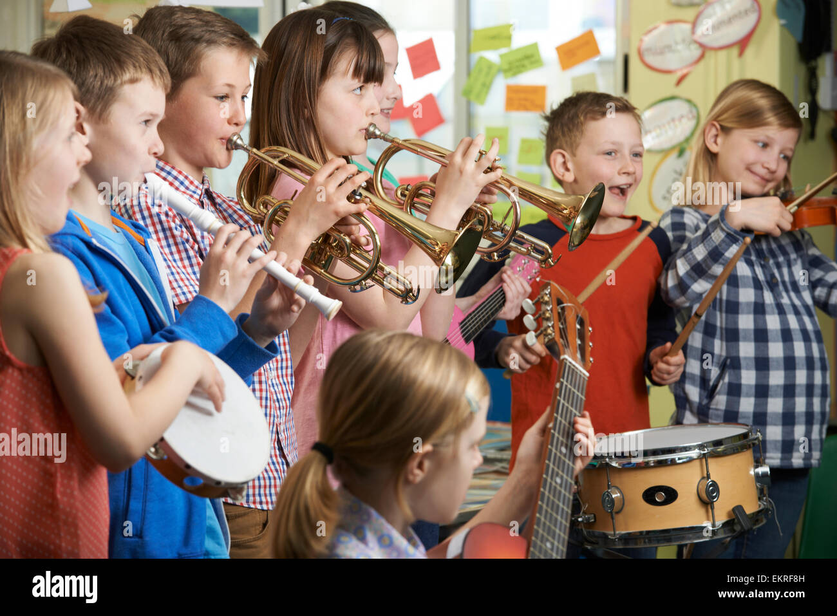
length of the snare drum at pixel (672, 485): 0.31m
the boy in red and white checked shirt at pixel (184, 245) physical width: 0.38m
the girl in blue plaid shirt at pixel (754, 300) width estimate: 0.32m
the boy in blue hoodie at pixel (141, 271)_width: 0.34m
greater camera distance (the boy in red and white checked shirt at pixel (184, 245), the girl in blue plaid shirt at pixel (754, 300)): The girl in blue plaid shirt
